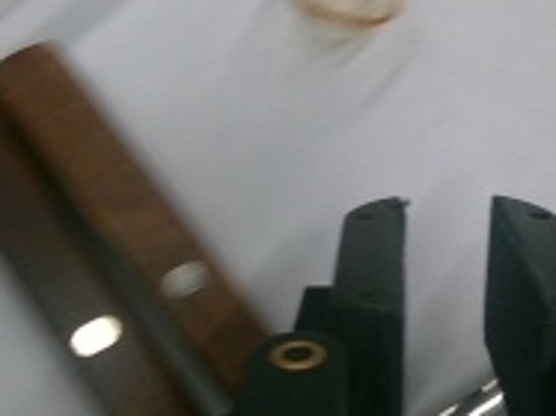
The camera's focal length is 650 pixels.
Operator: Less than 30cm from the camera: is that where the spot at (108, 114) is? Yes or no?
Robot: Yes.
Operator: Less than 20cm from the camera: is that where the spot at (111, 78) is? Yes or no?
Robot: Yes.
Operator: Less than 7cm from the camera: is that where the spot at (280, 236) is? Yes or no?
Robot: No.
Operator: Less than 20cm from the camera: is that where the spot at (500, 156) is? Yes or no?
Robot: Yes.
Operator: Less than 27cm from the camera: is that where the spot at (7, 114) is? Yes or no?
Robot: Yes.
Operator: Less than 5.1cm from the camera: is that where the spot at (25, 292) is? Yes or no?
Robot: No.
Operator: Give me the direct distance from the spot at (111, 78) to the spot at (7, 114). (Unit: cm)
Robot: The distance of the spot at (111, 78) from the spot at (7, 114) is about 2.5cm.
